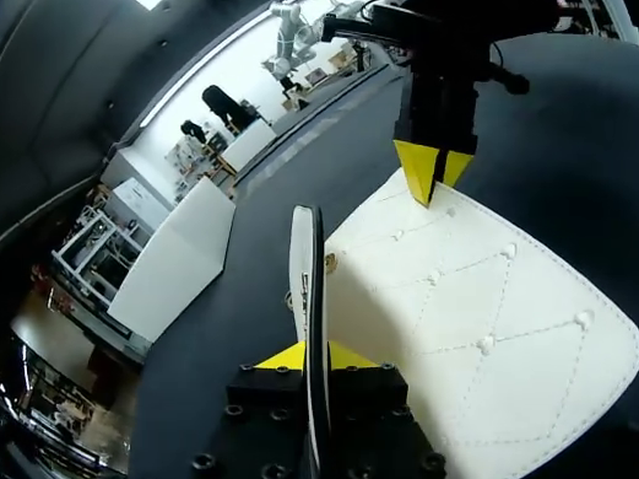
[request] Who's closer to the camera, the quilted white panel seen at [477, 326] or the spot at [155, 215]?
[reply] The quilted white panel seen at [477, 326]
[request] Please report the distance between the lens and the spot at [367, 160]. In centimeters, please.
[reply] 40.7cm
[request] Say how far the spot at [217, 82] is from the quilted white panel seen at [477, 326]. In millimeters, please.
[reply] 5788mm
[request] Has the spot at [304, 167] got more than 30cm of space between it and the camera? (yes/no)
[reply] Yes
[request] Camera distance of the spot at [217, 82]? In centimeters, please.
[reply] 435.3cm
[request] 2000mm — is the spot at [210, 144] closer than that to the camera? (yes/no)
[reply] No
